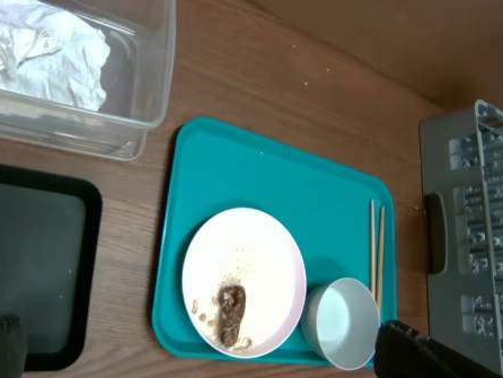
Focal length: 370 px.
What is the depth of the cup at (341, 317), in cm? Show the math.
Actual size ≈ 12.3 cm
Edges: (331, 363), (350, 277)
Apparent size = √((350 − 331)² + (363 − 277)²) = 88 px
Depth = focal length × actual size / apparent size = 370 × 12.3 / 88 = 51.7 cm
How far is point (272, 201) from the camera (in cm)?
53.4
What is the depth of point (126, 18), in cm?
46.9
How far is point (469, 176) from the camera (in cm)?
63.7
